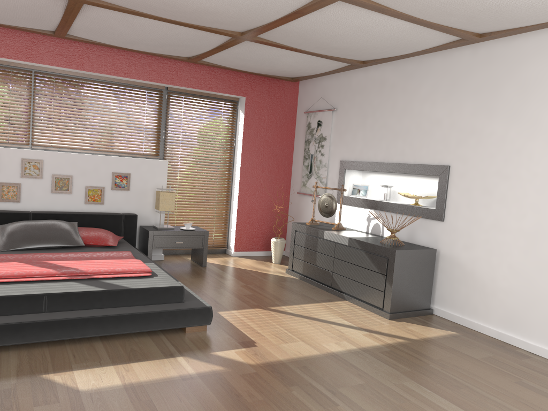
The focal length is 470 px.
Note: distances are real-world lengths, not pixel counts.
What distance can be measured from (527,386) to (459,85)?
8.31 ft

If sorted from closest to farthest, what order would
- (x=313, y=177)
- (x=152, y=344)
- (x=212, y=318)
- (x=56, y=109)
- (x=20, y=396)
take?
(x=20, y=396) → (x=152, y=344) → (x=212, y=318) → (x=56, y=109) → (x=313, y=177)

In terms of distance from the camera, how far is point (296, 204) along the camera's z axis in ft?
21.4

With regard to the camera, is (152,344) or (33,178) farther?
(33,178)

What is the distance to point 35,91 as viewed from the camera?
16.9ft

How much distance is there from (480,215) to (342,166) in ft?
6.37

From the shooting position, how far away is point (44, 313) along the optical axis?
118 inches

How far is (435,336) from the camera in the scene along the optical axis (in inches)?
148

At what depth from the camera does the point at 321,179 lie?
19.6ft

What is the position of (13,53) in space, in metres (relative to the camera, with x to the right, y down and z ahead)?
(-2.66, -1.55, 4.84)

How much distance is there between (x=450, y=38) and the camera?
12.7 ft

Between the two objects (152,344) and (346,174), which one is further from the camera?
(346,174)

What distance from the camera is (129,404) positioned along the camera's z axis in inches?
92.8

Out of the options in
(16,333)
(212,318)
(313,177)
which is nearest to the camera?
(16,333)

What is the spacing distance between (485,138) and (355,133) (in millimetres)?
1717

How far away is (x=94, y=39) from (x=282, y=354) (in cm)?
367

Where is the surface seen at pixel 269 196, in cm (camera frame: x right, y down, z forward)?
(-6, -12, 651)

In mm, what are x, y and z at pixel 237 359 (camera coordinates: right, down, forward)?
(-229, 974, 3006)

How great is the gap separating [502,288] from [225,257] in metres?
3.44

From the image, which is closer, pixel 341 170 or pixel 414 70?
pixel 414 70

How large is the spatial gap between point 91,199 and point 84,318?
2530mm

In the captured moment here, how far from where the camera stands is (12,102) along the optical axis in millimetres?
5039

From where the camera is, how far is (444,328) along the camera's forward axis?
3971 millimetres
